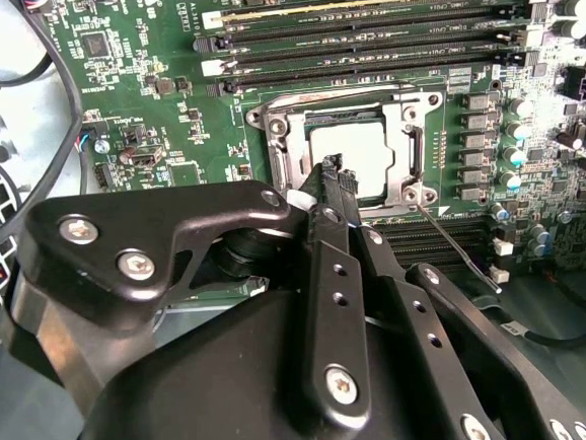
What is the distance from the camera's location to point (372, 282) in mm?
105

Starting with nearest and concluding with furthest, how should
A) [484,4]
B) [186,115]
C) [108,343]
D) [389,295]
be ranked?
[108,343]
[389,295]
[484,4]
[186,115]

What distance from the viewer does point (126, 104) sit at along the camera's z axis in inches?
8.34

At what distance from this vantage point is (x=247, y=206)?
10.5cm

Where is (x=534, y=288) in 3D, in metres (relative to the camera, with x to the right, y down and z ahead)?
(0.151, 0.043, 0.247)

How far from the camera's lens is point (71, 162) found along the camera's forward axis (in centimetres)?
24.4

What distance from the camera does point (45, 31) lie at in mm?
191

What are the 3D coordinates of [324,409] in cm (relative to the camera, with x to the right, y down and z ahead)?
(0.5, 2.8, 5.9)

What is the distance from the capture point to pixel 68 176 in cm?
24.8

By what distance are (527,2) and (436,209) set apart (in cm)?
11.2

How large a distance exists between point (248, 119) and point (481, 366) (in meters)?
0.162

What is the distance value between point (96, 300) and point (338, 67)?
16.8 centimetres

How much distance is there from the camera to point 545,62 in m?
0.196

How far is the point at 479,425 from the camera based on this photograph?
0.065 metres

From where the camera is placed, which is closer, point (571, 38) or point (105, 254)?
point (105, 254)

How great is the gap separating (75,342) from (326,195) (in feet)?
0.330

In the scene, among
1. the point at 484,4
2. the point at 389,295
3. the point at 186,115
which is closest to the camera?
the point at 389,295

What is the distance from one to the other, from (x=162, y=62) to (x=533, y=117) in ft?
0.643

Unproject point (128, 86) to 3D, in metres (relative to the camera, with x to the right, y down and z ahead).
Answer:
(-0.086, -0.069, 0.207)

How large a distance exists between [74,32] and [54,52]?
1.4 centimetres

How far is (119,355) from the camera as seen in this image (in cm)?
6.6

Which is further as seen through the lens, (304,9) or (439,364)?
(304,9)
